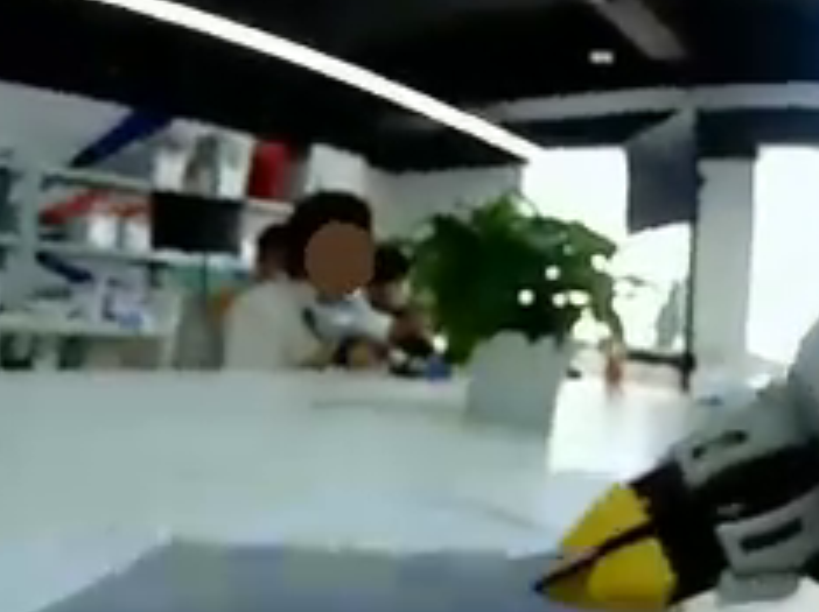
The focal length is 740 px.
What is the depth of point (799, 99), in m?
4.217
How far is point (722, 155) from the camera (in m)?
5.219
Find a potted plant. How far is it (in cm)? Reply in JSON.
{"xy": [512, 278], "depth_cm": 94.7}
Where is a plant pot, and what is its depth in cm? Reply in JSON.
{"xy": [512, 368], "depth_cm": 96.8}
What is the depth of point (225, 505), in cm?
49.5
